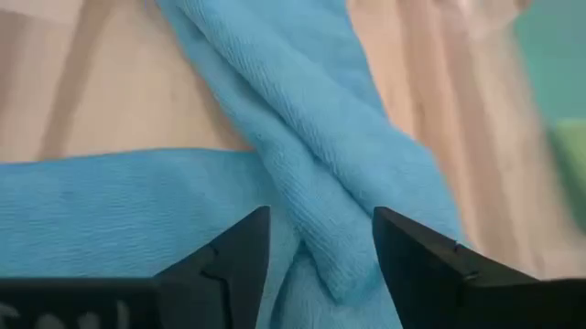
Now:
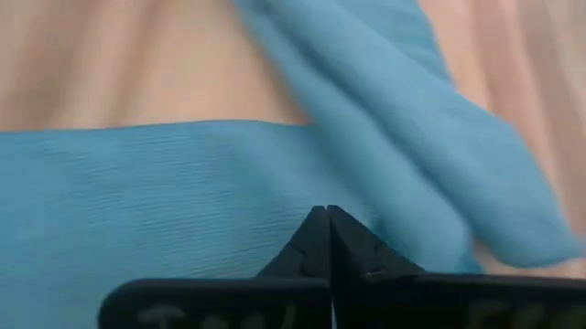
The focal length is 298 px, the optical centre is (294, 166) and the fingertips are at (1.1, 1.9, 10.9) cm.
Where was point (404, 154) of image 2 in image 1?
[329, 177]
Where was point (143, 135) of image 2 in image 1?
[76, 167]
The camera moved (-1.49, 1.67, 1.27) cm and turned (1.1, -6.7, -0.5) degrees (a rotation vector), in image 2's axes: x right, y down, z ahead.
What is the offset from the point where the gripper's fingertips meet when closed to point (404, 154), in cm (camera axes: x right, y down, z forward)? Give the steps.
Match in image 1: (329, 177)
Lens distortion: small
Without the rotation = (329, 177) rotated by (-1.1, 6.7, 0.5) degrees = (365, 183)
Parallax in x = 365 - 404 = -39 px
Pixels from centre = 365 - 294 = 71 px
Depth = (focal length * move right - pixels from centre * move ahead) / parallax = (298 * (-1.49) - 71 * 1.27) / (-39) = (-444.02 - 90.17) / (-39) = -534.19 / (-39) = 13.7 cm
Right of the camera = (x - centre x) * depth / focal length = (404 - 294) * 13.7 / 298 = 5.1 cm
Down from the camera = (y - centre y) * depth / focal length = (154 - 166) * 13.7 / 298 = -0.6 cm
Offset = (right, down, depth) - fingertips = (5.1, -0.6, 13.7) - (1.1, 1.9, 10.9) = (4.0, -2.5, 2.8) cm
Is that point where the fingertips would close? no
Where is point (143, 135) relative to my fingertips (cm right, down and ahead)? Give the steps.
Match in image 1: (76, 167)
Lens distortion: small
Without the rotation = (76, 167) rotated by (-1.1, 6.7, 0.5) degrees = (125, 171)
Parallax in y = 171 - 135 = 36 px
Pixels from centre = 171 - 166 = 5 px
Depth = (focal length * move down - pixels from centre * move ahead) / parallax = (298 * 1.67 - 5 * 1.27) / 36 = (497.66 - 6.35) / 36 = 491.31 / 36 = 13.6 cm
Right of the camera = (x - centre x) * depth / focal length = (143 - 294) * 13.6 / 298 = -6.9 cm
Down from the camera = (y - centre y) * depth / focal length = (135 - 166) * 13.6 / 298 = -1.4 cm
Offset = (right, down, depth) - fingertips = (-6.9, -1.4, 13.6) - (1.1, 1.9, 10.9) = (-8.0, -3.3, 2.7) cm
Is that point where the fingertips would close? no
